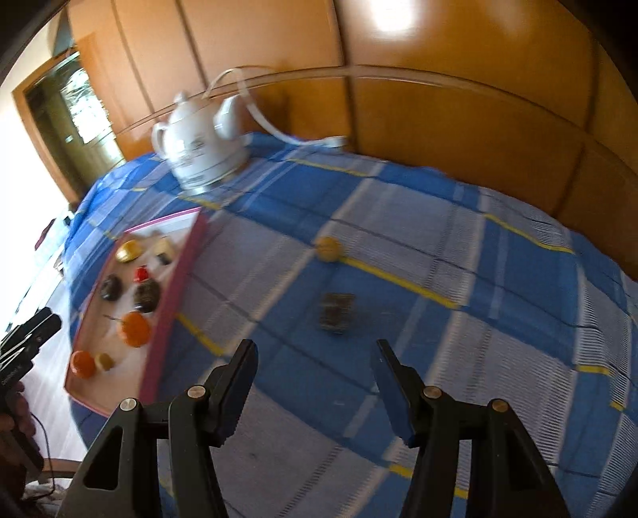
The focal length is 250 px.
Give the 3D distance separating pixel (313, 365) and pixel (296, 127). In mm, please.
Approximately 451 millimetres.

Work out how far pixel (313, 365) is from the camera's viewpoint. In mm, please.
Approximately 203 millimetres.

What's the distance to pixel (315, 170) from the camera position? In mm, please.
Approximately 373 millimetres.

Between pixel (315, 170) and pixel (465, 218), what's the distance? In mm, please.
Approximately 241 millimetres.

